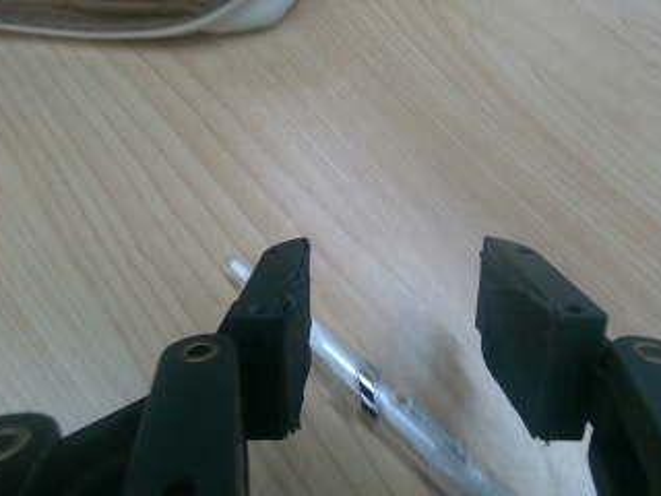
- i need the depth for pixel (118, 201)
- 16.6 centimeters.
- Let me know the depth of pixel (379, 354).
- 13.3 centimeters.
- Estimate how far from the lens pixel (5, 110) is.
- 19.1 centimeters.
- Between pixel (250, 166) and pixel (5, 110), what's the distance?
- 11.0 centimeters.
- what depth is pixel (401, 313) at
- 13.8 centimeters.
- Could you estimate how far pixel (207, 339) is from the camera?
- 7.2 centimeters.
